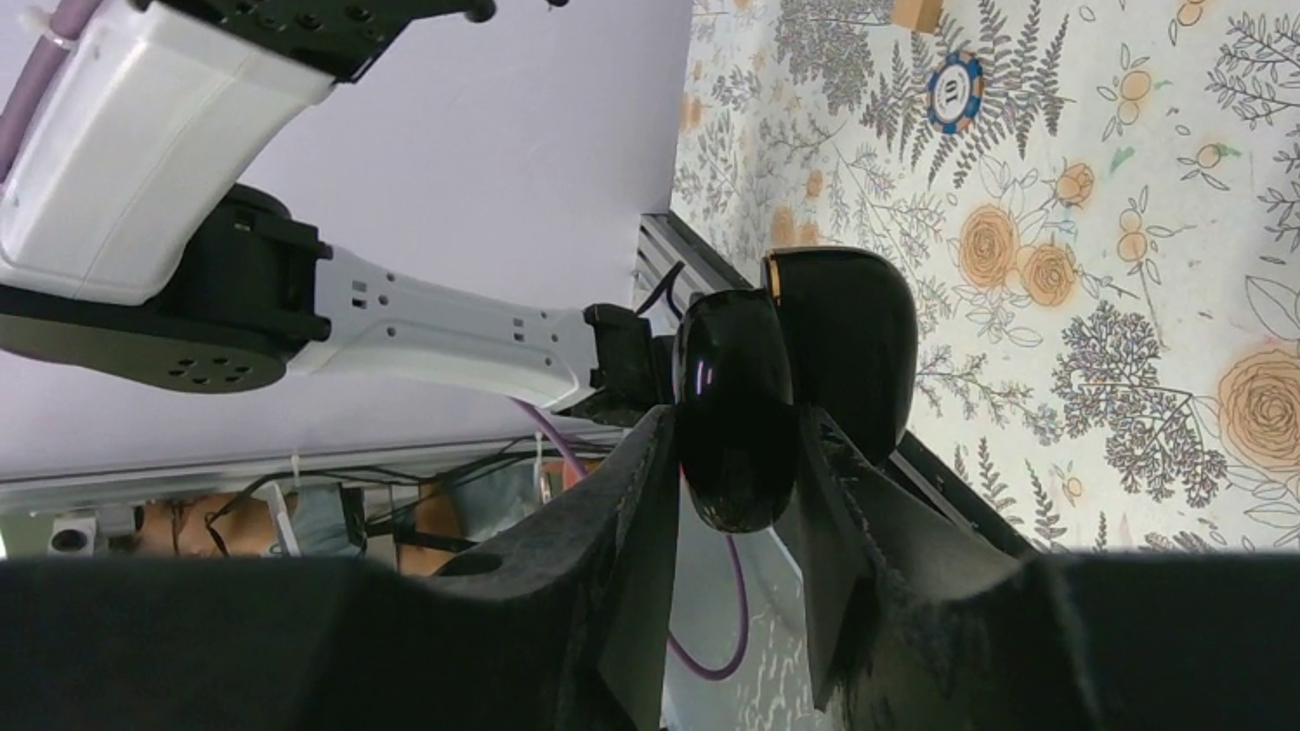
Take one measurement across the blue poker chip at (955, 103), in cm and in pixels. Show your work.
Real span ≈ 3.9 cm
Edges: (955, 52), (955, 132)
Span in the image = 132 - 52 = 80 px
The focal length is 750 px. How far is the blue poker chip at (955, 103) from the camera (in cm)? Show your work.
Depth = focal length · real span / span in the image = 750 · 3.9 / 80 = 36.6 cm
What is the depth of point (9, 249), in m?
0.281
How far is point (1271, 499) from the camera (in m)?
0.241
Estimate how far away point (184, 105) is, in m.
0.234
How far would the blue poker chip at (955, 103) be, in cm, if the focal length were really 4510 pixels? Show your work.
Depth = focal length · real span / span in the image = 4510 · 3.9 / 80 = 219.9 cm
